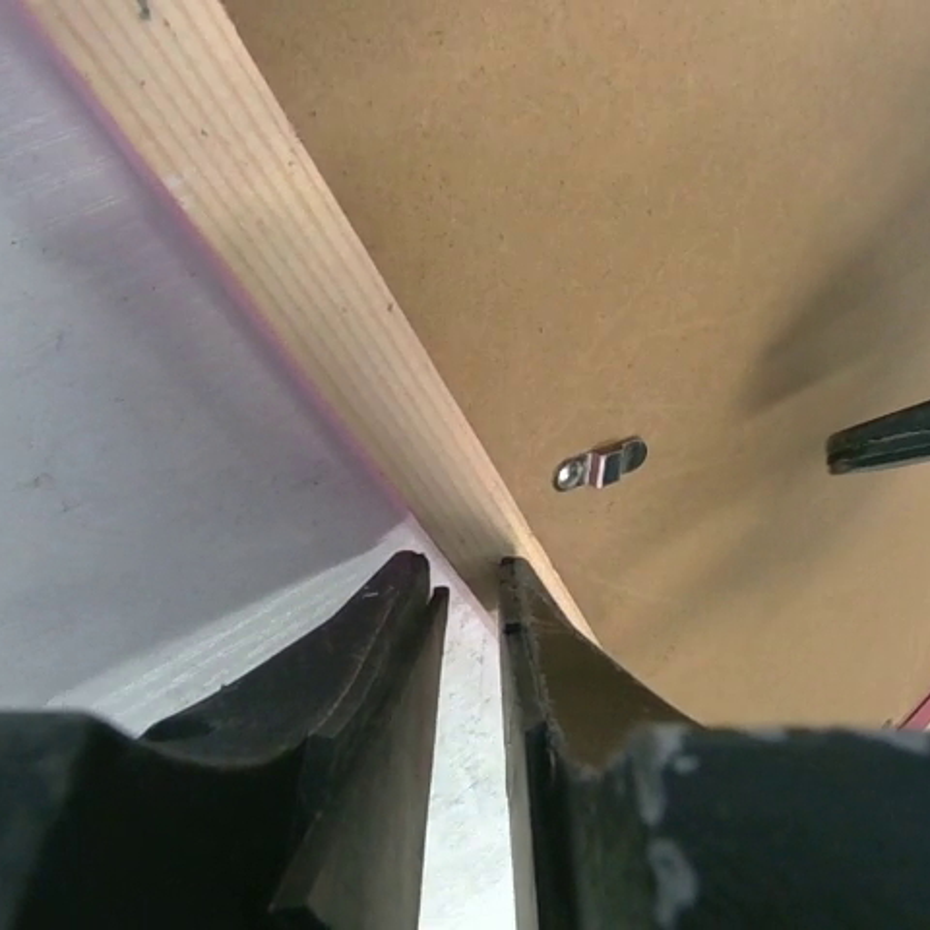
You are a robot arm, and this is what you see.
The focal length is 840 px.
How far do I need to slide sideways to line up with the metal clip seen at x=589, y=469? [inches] About 1.0 in to the right.
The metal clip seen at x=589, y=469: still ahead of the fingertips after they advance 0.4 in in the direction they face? Yes.
